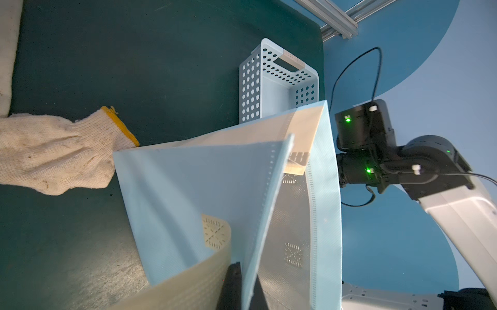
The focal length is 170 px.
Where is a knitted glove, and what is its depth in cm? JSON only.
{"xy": [56, 154], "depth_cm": 21.3}
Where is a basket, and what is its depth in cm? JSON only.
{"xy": [278, 82], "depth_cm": 47.2}
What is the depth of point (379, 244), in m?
0.62
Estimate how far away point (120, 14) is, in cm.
25.6
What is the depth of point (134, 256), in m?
0.28
